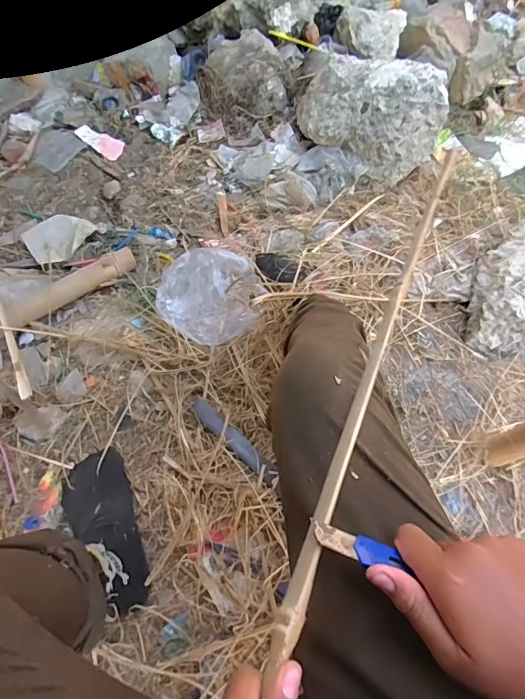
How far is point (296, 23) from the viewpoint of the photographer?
1.08 metres

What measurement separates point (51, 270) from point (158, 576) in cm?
62.9

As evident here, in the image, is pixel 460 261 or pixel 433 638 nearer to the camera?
pixel 433 638

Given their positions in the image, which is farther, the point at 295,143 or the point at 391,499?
the point at 295,143

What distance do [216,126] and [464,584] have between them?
1151mm

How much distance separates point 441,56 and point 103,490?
1.29m

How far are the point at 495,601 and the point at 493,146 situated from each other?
1.18 m

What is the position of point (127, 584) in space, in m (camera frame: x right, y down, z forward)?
(-0.176, 0.306, 0.537)

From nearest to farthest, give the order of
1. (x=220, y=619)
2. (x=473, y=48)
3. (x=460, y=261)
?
(x=220, y=619) < (x=460, y=261) < (x=473, y=48)

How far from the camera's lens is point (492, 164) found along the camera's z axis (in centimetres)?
107.0

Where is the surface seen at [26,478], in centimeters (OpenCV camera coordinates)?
(-39.3, 21.6, 68.9)

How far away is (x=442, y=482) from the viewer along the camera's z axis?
0.69m

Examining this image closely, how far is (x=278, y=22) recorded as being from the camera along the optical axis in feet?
3.51

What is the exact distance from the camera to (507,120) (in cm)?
111.0

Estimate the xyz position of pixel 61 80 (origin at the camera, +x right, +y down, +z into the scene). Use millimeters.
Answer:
(-559, -748, 1151)

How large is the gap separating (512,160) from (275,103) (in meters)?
0.62

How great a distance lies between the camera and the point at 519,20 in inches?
51.08

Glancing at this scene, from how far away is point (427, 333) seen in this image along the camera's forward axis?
85.8cm

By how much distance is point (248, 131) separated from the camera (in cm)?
108.4

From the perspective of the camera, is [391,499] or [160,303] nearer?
[391,499]

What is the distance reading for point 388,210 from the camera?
3.247 ft

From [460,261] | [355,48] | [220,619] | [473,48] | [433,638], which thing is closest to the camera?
[433,638]

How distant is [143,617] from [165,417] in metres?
0.30
